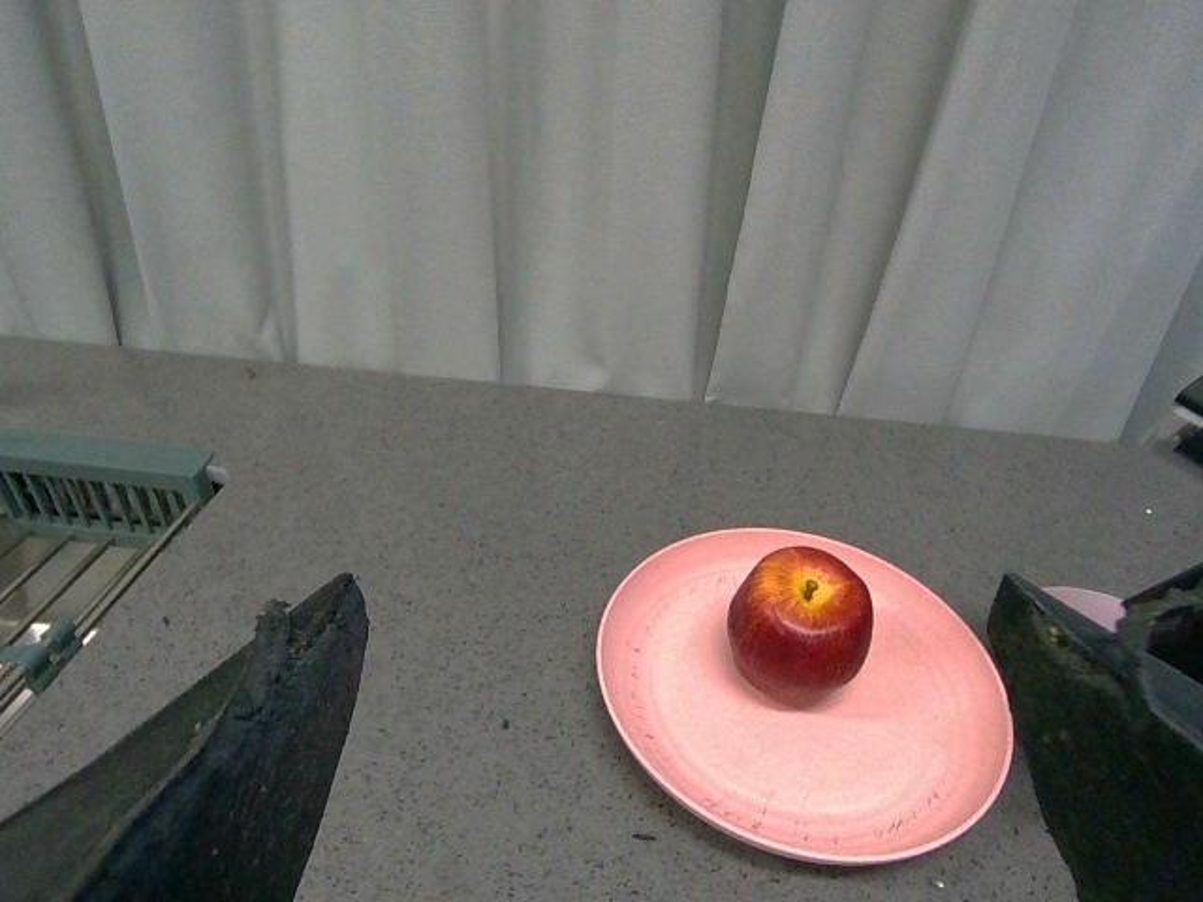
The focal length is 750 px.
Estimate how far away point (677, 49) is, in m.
0.565
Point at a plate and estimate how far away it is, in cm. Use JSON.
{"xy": [874, 775], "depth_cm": 39.4}
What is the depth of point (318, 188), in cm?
66.7
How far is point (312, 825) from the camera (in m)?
0.086
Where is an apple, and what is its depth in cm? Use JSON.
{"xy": [799, 615], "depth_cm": 39.1}
